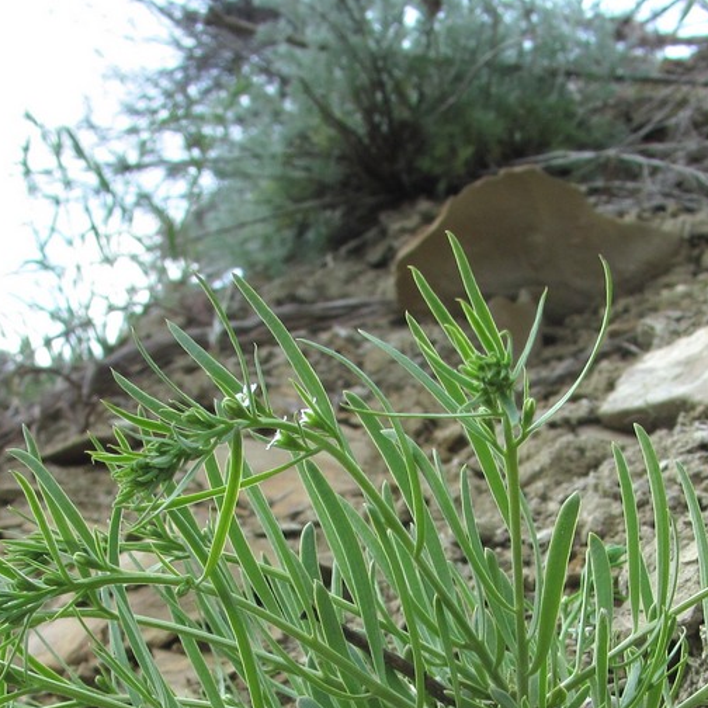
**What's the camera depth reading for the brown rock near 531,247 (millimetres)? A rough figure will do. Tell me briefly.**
603 millimetres.

